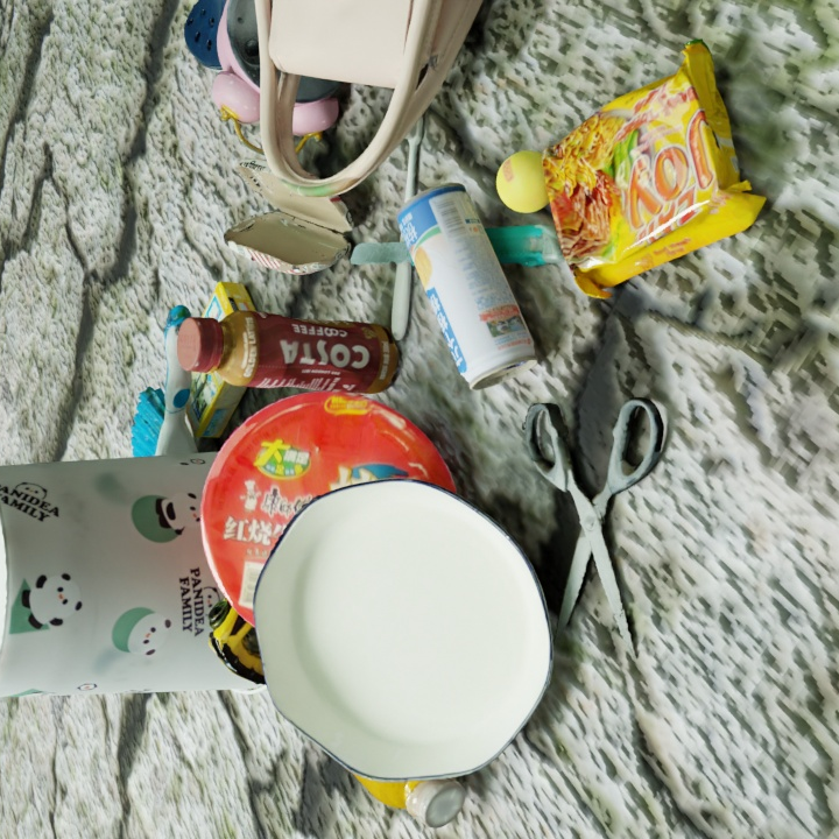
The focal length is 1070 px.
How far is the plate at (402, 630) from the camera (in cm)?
72.8
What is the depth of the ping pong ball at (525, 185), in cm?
70.8
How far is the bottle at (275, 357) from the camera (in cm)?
82.2
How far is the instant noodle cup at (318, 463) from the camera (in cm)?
80.1
